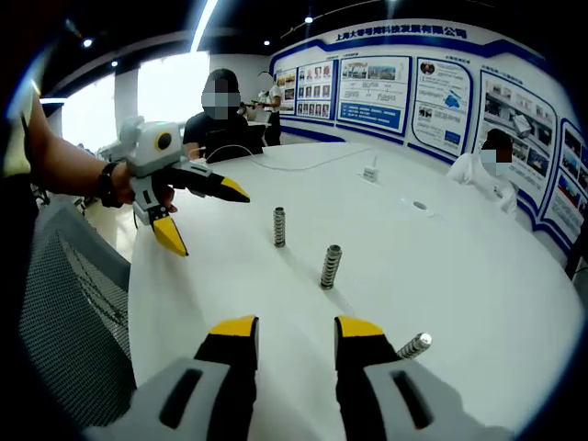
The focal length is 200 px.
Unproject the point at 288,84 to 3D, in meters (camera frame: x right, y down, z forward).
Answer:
(-0.202, -3.067, 3.369)

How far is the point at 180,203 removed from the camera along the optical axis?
37.3 centimetres

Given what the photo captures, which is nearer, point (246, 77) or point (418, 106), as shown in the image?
point (418, 106)

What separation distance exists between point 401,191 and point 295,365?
0.508m

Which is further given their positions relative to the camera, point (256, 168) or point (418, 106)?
point (418, 106)

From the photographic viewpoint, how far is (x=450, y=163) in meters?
1.507

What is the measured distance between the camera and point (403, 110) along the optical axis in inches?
68.09

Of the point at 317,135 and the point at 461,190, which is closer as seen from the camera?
the point at 461,190

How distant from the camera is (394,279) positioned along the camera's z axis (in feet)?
0.742

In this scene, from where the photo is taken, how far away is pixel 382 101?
6.264 ft

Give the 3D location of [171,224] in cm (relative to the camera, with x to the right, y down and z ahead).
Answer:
(-12.9, -0.2, 16.8)

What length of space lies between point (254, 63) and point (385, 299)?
540.6 centimetres

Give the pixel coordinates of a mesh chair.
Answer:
[63,341]

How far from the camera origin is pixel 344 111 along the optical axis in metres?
2.504

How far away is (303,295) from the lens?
0.676 ft

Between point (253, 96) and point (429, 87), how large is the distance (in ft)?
13.277

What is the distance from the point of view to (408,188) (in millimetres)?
508

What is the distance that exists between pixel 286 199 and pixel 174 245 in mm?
265
